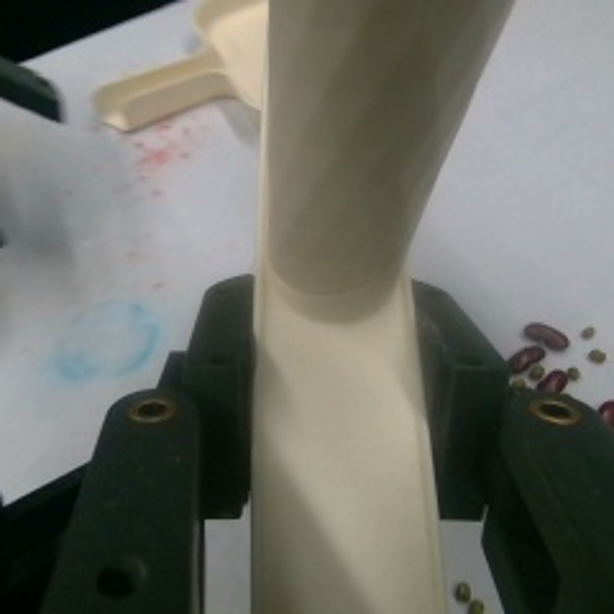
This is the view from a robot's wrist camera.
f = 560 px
What's the minimum gripper opening that fits around the handle? Tell me briefly. Answer: Probably around 0.029 m.
Give me the longest visible dimension of the handle. Tell me briefly. Answer: That's around 0.082 m.
